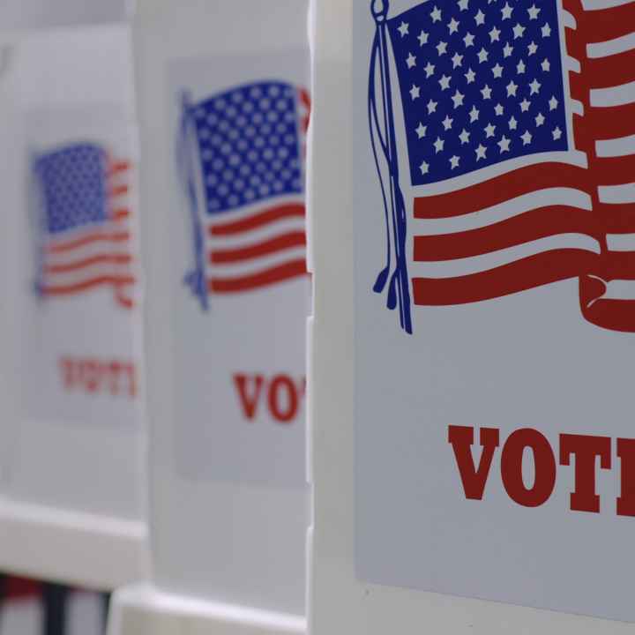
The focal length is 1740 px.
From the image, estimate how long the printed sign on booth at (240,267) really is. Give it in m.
around 0.39m

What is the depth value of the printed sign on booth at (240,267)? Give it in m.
around 1.62m

